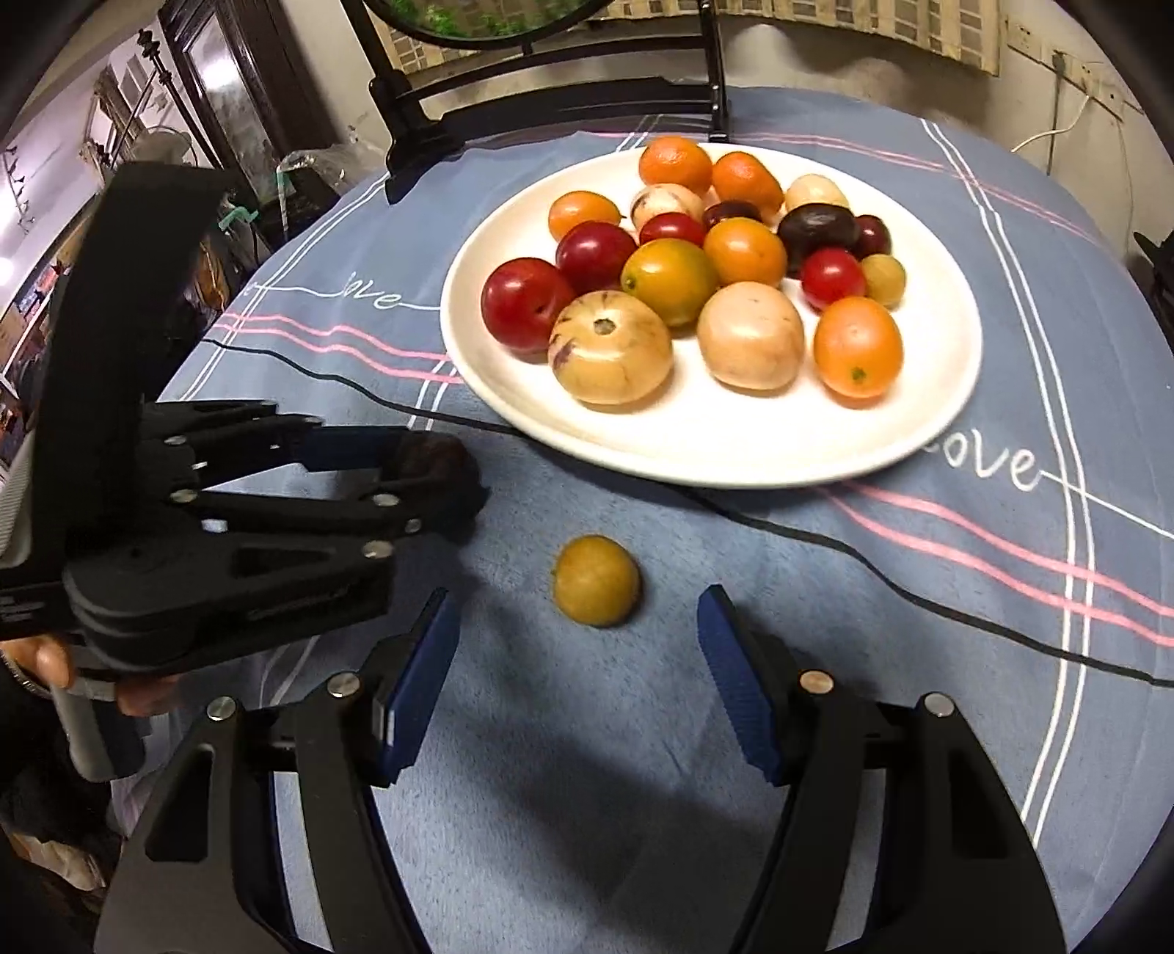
The red tomato seen at (829, 276) is where the small yellow fruit seen at (596, 574) has to end up. Which way does it move, left or right?
=> right
What should the robot do to move the white plate seen at (706, 435) to where the red tomato seen at (829, 276) is? Give the distances along the camera's left/right, up/down and forward/back. I need it in millimeters.
=> right: 61; up: 71; forward: 0
On the screen, to get to the red tomato seen at (829, 276), which vertical direction does the small yellow fruit seen at (596, 574) need to take?
=> up
Based on the photo, is the small yellow fruit seen at (596, 574) too wide to grip with fingers that open to 50 mm?
=> no
